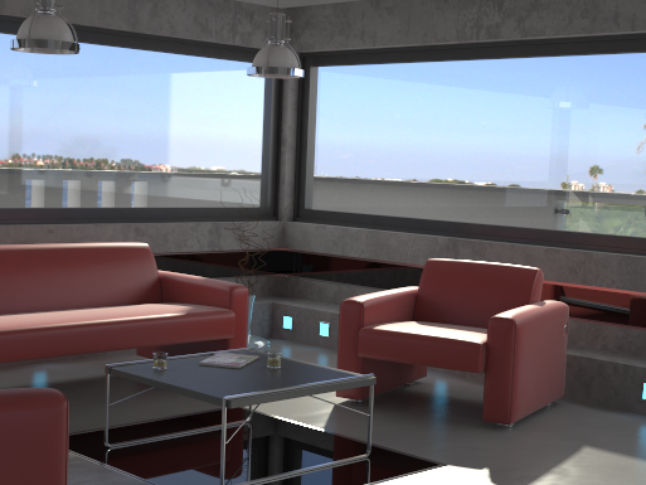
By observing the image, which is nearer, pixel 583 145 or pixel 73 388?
pixel 73 388

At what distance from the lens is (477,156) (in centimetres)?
870

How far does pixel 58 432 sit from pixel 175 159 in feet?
18.0

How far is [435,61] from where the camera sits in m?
8.95

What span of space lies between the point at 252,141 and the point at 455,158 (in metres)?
1.93

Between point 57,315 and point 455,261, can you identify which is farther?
point 455,261

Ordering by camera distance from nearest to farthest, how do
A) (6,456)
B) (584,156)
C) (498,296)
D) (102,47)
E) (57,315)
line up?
(6,456), (57,315), (498,296), (584,156), (102,47)

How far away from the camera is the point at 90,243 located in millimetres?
7665

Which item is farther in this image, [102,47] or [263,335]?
[263,335]

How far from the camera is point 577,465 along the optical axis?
5.83 metres

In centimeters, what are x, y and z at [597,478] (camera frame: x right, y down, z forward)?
(137, 118, 560)

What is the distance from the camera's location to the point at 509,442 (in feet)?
20.5

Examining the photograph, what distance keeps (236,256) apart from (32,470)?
228 inches

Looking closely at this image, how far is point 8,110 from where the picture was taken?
8087mm

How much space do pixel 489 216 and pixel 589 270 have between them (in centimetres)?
107

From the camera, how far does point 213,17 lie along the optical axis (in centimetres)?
919

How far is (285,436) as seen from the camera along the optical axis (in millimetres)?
6150

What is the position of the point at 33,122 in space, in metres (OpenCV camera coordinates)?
(-2.15, -0.89, 8.24)

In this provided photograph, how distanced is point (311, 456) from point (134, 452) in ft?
2.99

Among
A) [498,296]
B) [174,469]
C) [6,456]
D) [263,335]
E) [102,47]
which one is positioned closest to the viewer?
[6,456]

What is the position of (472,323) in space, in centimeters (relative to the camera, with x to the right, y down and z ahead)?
(98, 53, 734)

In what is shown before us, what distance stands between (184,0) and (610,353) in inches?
169

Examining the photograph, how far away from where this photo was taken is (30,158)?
8.25 meters
